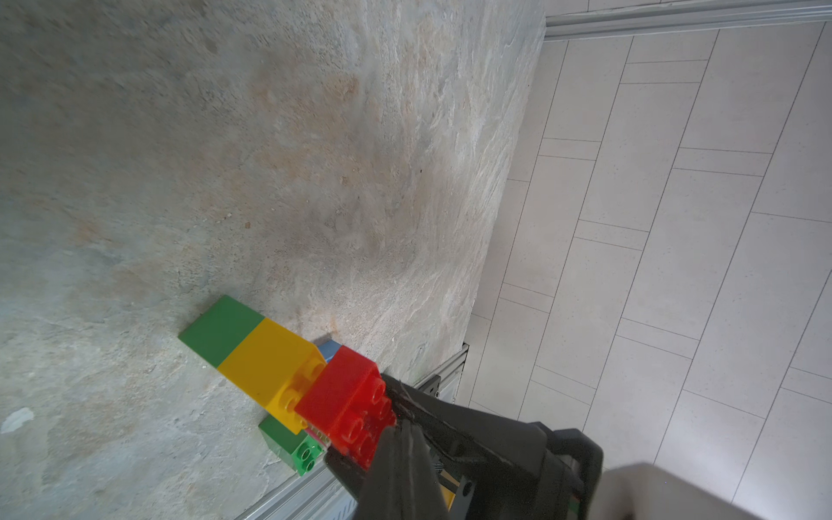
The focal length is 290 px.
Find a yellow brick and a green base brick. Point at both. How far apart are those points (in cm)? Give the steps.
Yellow brick: at (275, 363), depth ≈ 13.1 cm
Green base brick: at (299, 448), depth ≈ 20.5 cm
Offset across the image ≈ 7.9 cm
Depth offset = 20.5 − 13.1 = 7.4 cm
Total distance = √(offset across the image² + depth offset²) = √(7.9² + 7.4²) = 10.8 cm
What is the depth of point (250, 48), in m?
0.14
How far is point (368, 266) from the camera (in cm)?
28.4
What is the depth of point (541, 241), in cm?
67.6
